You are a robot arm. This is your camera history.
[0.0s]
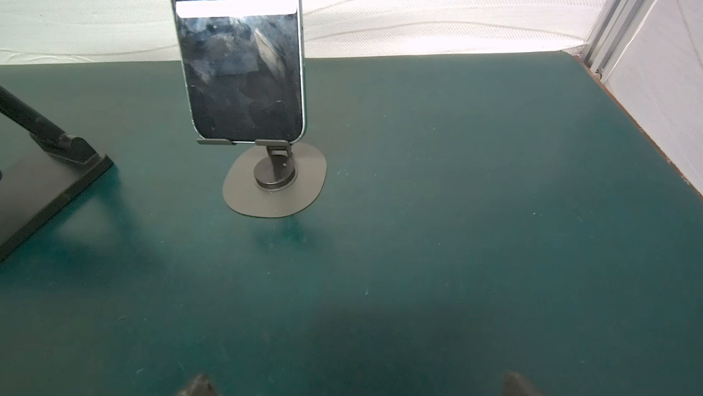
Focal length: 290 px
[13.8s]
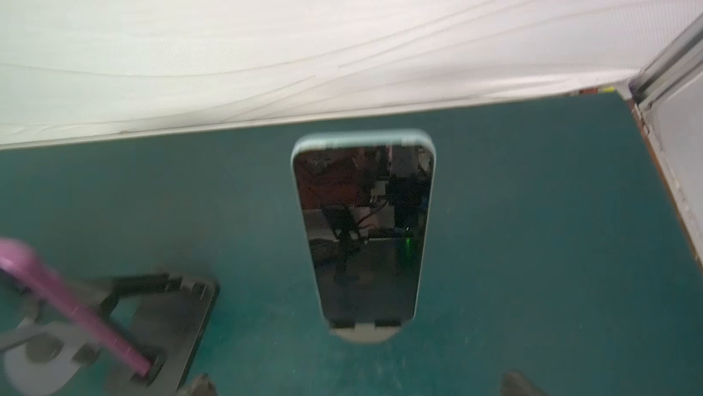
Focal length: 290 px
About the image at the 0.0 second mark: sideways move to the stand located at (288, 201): left by 5 cm
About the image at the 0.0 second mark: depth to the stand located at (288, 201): 23 cm
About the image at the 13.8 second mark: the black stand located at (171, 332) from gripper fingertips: 26 cm
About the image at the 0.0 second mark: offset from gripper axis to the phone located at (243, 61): left by 6 cm and up by 9 cm
